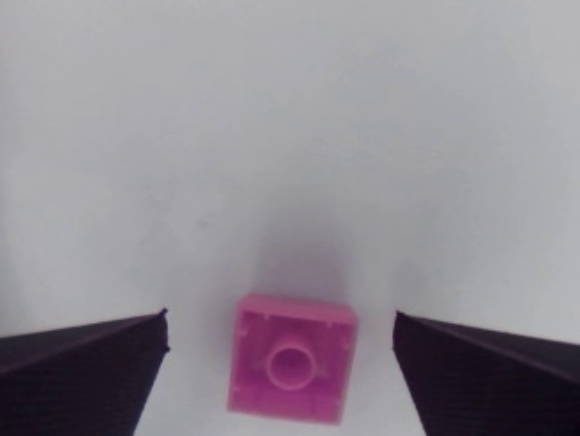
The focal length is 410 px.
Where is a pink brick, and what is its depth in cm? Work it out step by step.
Location: (295, 335)
Endpoints: (233, 352), (350, 366)
Size in pixels = √((350 - 233)² + (366 - 352)²) = 118 px
Actual size ≈ 3.1 cm
Distance = focal length · actual size / size in pixels = 410 · 3.1 / 118 = 10.8 cm
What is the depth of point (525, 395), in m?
0.050
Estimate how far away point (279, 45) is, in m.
0.126
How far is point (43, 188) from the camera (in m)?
0.129
